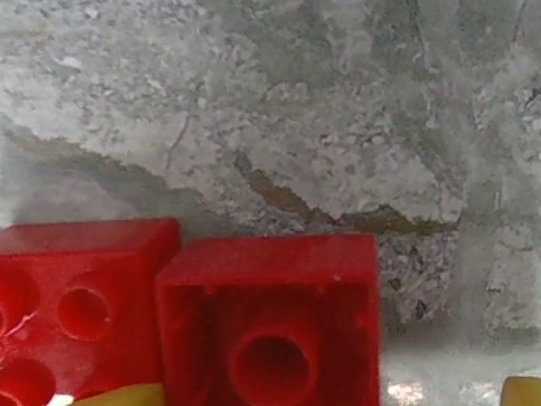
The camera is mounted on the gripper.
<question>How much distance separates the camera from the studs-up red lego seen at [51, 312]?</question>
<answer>The camera is 9.7 cm from the studs-up red lego seen at [51, 312].</answer>
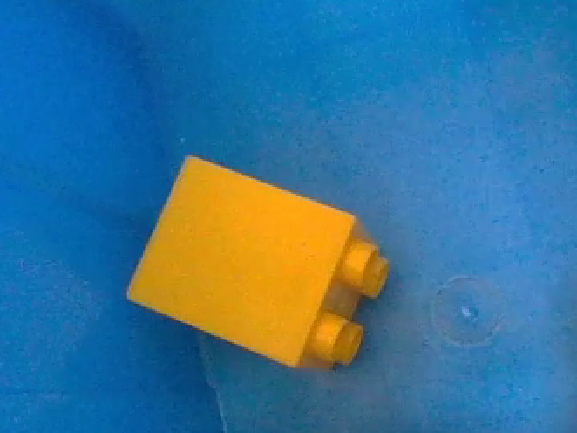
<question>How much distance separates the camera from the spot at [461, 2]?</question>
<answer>The camera is 17.1 cm from the spot at [461, 2].</answer>
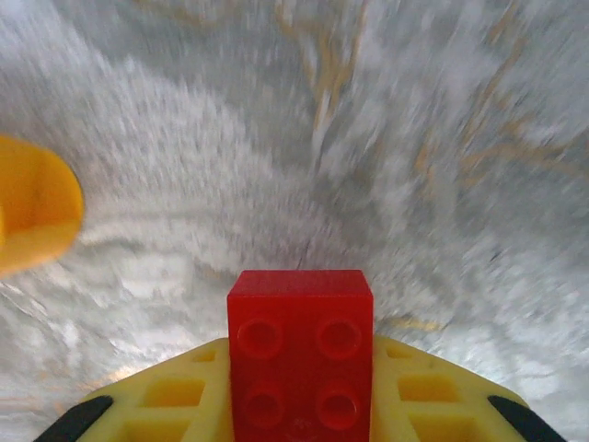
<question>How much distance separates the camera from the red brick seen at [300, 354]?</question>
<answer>The camera is 7.7 cm from the red brick seen at [300, 354].</answer>
